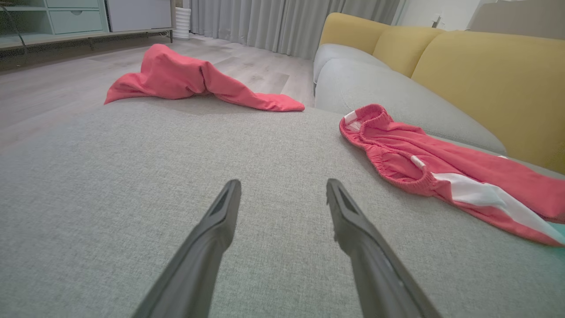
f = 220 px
Operator: The wooden floor at pixel (53, 88) — depth (mm)? Just the number.
Robot: 1093
Operator: Which of the yellow backrest at pixel (485, 66) or the surface at (275, 214) is the shorter distance from the camera?
Robot: surface at (275, 214)
Operator: depth of the surface at (297, 247)
I need it in mm. Just the number.
Robot: 173
Operator: The surface at (137, 166) or the surface at (235, 130), farther from camera?
Robot: surface at (235, 130)
Operator: What distance is the surface at (189, 141) from the camera at (mm)? Just the number.
Robot: 257
Operator: Determine whether the surface at (509, 96) or the surface at (342, 32) is closer to the camera.
Robot: surface at (509, 96)
